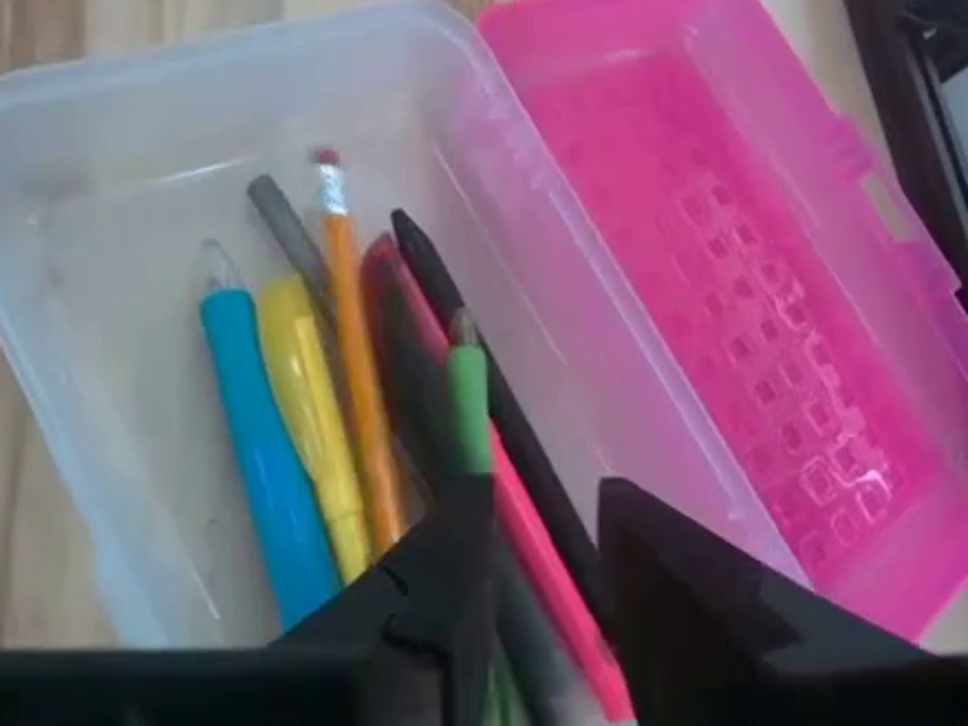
<question>Operator question: is the yellow highlighter near 289,334 to the gripper's left in this view? True or false?</question>
<answer>true</answer>
<question>Ignoring left-right and up-down, how far ahead of the fingers along the gripper's pointing direction is the yellow highlighter near 289,334 in cm? Number only.</question>
<answer>6.8</answer>
<question>To aim straight at the yellow highlighter near 289,334, how far up or down in the gripper's own frame should the gripper travel in cm? Number only. Use signs: + is up.</question>
<answer>0.6</answer>
